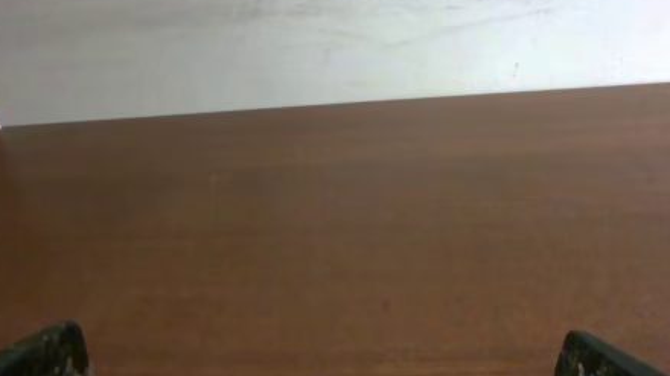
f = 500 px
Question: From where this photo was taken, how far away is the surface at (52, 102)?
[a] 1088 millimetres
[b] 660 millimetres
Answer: [b]

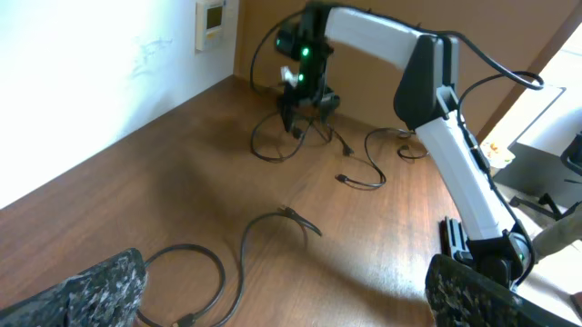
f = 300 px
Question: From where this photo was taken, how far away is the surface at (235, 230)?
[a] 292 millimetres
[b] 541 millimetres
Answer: [b]

